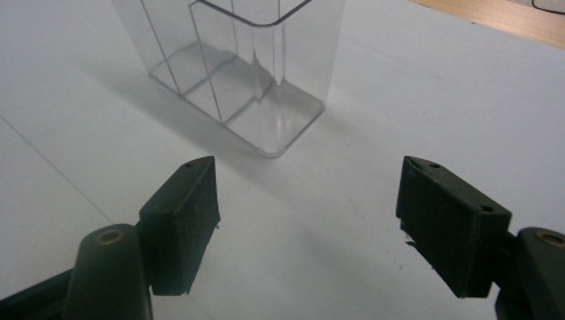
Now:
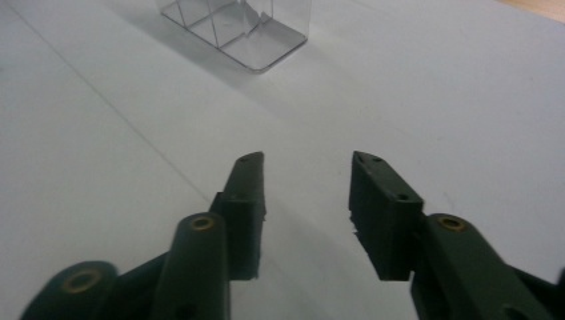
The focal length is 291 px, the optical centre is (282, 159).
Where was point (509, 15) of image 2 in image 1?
[424, 17]
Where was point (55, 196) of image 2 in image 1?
out of view
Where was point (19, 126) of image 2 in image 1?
out of view
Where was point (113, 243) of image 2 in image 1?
[15, 288]
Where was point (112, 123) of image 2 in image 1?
[23, 159]
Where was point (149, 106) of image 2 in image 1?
[64, 138]
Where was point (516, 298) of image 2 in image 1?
on the gripper
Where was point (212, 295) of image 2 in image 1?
on the gripper
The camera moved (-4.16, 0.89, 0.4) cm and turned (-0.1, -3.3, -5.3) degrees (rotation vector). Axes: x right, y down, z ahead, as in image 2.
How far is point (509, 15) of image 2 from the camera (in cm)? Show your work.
In image 1: (424, 17)
Lens distortion: small
With the camera's turn undone = (424, 17) rotated by (0.1, 3.3, 5.3) degrees = (459, 27)
Shift in x = 459 - 509 = -50 px
Pixels from centre = 459 - 282 = 177 px
Depth = (focal length * move right - pixels from centre * move ahead) / shift = (291 * (-4.16) - 177 * 0.4) / (-50) = (-1210.56 - 70.8) / (-50) = -1281.36 / (-50) = 25.6 cm
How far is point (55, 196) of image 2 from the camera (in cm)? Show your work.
In image 1: out of view, so can't triangulate
Estimated depth: about 15.5 cm
